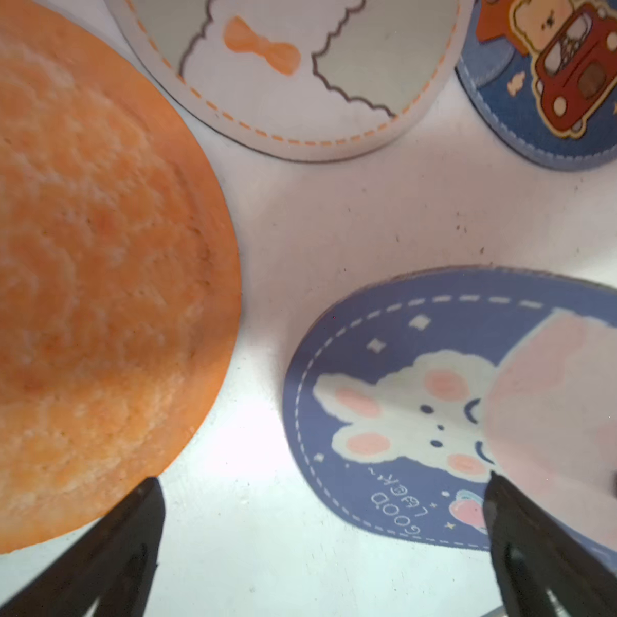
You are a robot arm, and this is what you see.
> Give the lateral move that would center the gripper on the orange coaster seen at 12,268.
Left by 12.7 cm
> what's the forward distance to the orange coaster seen at 12,268 from the fingertips along the gripper's axis
Roughly 7.1 cm
